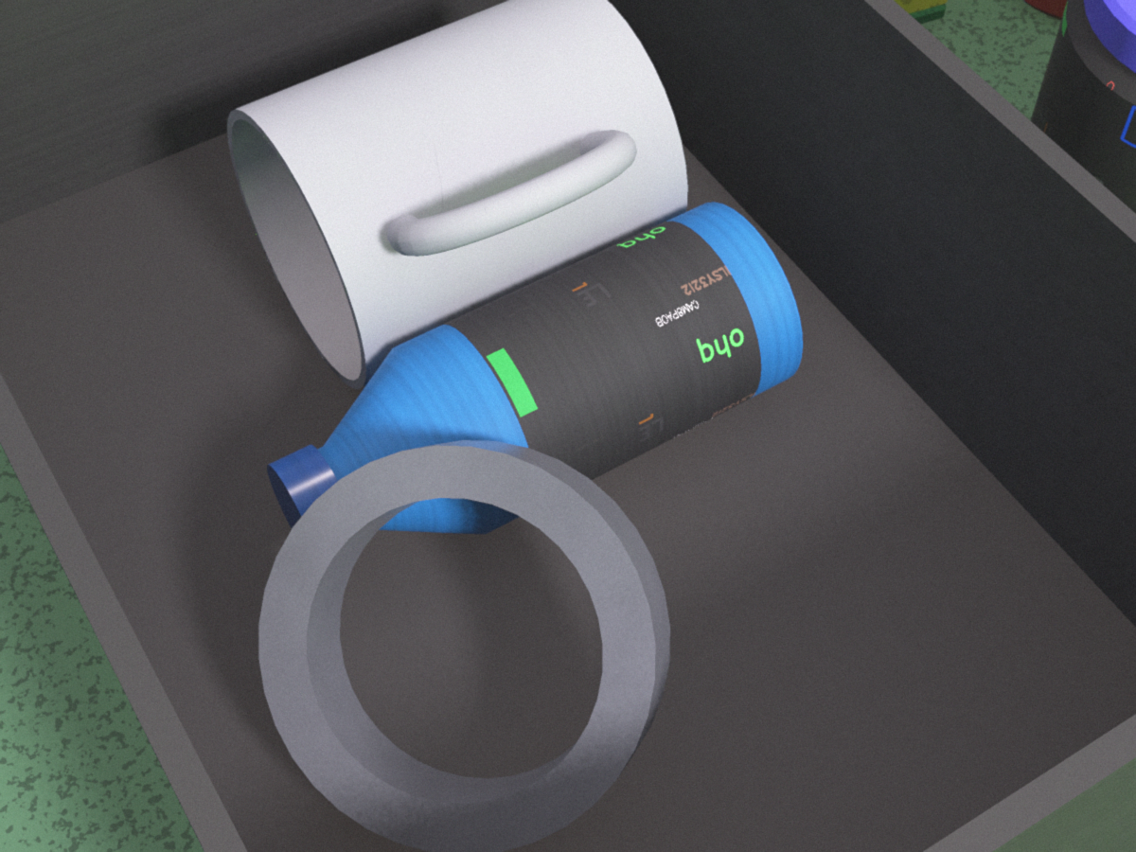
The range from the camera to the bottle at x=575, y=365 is 44.1 cm.
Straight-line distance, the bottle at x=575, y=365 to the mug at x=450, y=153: 7.0 cm.
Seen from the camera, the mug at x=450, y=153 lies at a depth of 45.0 cm.
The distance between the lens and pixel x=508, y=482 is 38.9 cm.
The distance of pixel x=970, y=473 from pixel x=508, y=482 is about 16.8 cm.
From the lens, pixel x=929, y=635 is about 45.5 cm away.
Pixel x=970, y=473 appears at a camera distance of 48.7 cm.
